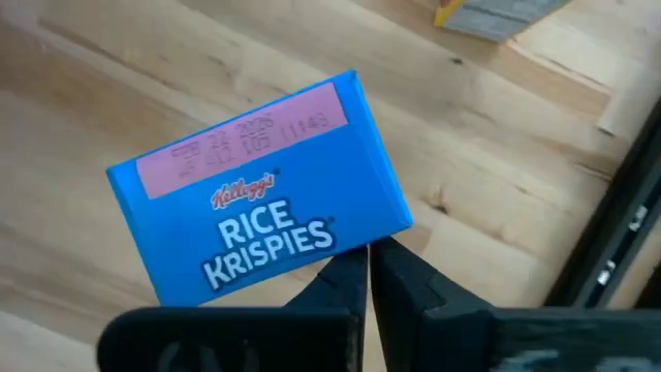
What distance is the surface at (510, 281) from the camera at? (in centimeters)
I'd say 21 centimeters.
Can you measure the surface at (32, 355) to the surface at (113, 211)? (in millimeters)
Around 112 millimeters.
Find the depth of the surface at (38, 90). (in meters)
Close to 0.20 meters.
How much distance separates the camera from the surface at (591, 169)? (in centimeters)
The depth is 21 centimeters.
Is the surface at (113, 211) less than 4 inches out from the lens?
No
